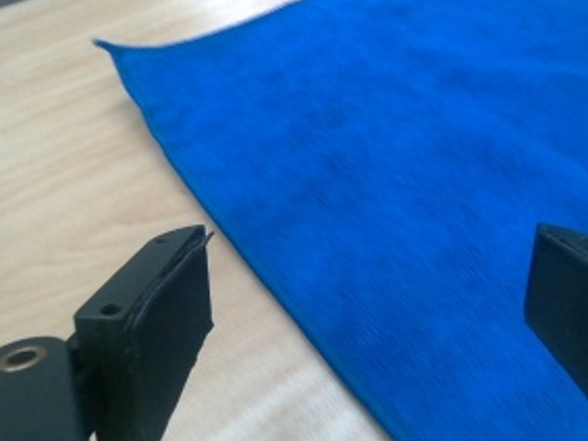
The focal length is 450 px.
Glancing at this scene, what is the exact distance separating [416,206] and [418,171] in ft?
0.068

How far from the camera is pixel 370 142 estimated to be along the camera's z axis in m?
0.222

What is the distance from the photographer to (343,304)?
6.83 inches

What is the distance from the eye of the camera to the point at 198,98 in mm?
254

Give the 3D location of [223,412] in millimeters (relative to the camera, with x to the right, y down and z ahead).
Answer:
(-24, 66, 156)

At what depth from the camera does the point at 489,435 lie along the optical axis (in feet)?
0.465

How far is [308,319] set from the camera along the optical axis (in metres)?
0.172

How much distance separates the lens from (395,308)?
0.171 metres

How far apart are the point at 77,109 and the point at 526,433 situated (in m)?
0.265

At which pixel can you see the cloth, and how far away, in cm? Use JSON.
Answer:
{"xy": [462, 152], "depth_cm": 21.2}

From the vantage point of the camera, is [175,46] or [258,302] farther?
[175,46]

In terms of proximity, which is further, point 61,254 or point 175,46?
point 175,46

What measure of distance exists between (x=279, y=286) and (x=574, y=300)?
117 millimetres

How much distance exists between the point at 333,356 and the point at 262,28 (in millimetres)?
219

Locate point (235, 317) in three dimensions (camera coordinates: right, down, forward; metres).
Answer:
(-0.022, 0.038, 0.176)

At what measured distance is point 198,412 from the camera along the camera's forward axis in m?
0.156

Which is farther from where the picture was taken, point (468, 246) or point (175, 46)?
point (175, 46)

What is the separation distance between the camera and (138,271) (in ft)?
0.267
